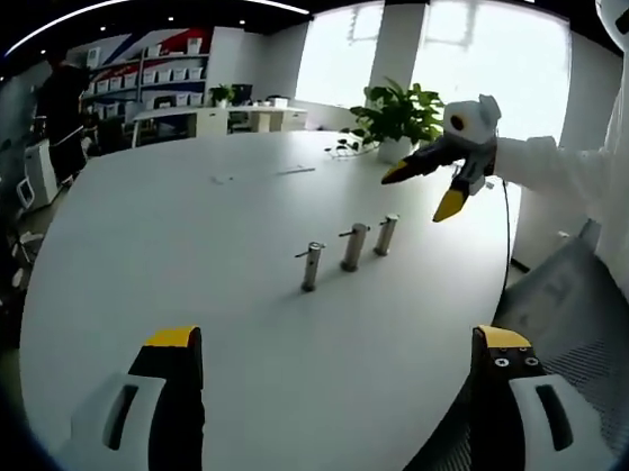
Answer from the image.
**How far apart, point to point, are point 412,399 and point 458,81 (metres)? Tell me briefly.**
A string stretched from point 412,399 to point 458,81 would measure 2.810 meters.

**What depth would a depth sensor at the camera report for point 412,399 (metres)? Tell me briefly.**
Looking through the camera, point 412,399 is about 0.170 meters away.

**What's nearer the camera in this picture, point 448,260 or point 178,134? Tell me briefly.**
Looking at point 448,260 and point 178,134, the camera sits closer to point 448,260.

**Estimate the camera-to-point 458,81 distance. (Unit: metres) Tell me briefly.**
From the lens, point 458,81 is about 1.795 meters away.

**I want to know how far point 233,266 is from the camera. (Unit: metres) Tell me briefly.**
Point 233,266 sits 0.297 meters from the camera.

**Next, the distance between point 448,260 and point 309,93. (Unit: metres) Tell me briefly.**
distance from point 448,260 to point 309,93 is roughly 4.108 meters

